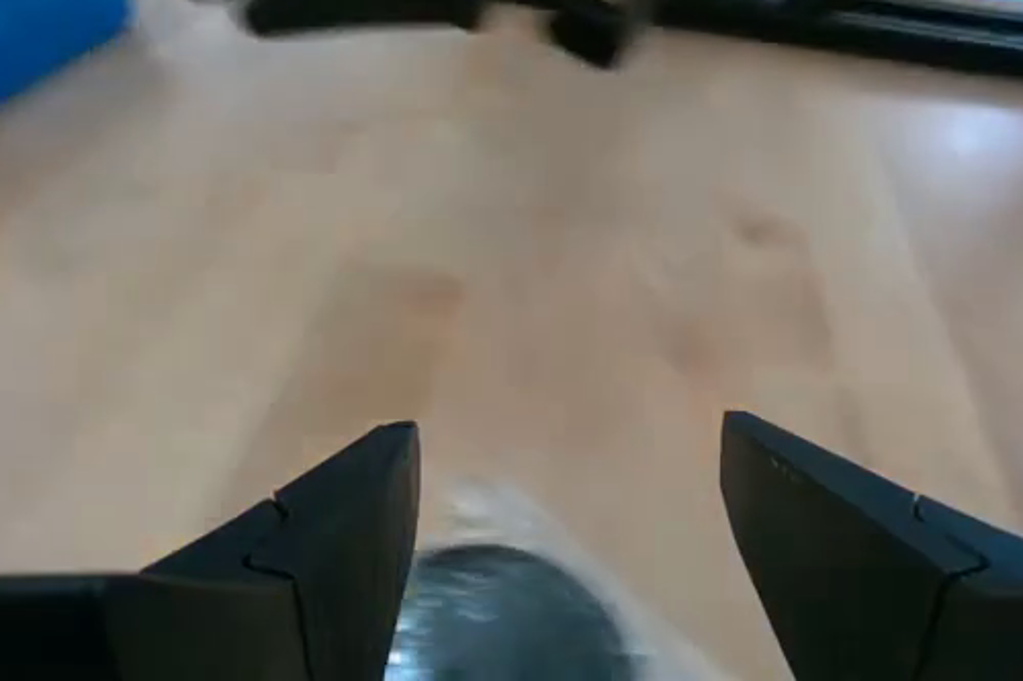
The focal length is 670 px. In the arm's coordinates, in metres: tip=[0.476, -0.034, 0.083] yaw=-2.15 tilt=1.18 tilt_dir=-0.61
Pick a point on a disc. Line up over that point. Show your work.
Disc: pixel (500, 610)
Spot straight below the gripper: (518, 636)
Gap right in the picture: about -0.004 m
Gap up in the picture: about 0.007 m
Picture right, in the arm's axes = (cos(yaw), sin(yaw)) = (cos(-2.15), sin(-2.15)) = (-0.547, -0.837)
Picture up, in the arm's axes = (-sin(yaw), cos(yaw)) = (0.837, -0.547)
Move = gap right * picture right + gap up * picture up = -0.004 * (-0.547, -0.837) + 0.007 * (0.837, -0.547) = (0.008, 0.000) m
Target = tip + move = (0.476, -0.034) + (0.008, 0.000) = (0.484, -0.034) m
Distance to move = sqrt(0.008^2 + 0.000^2) = 0.008 m
Lined up before the move (within 0.02 m)? 0.008 < 0.02, so yes
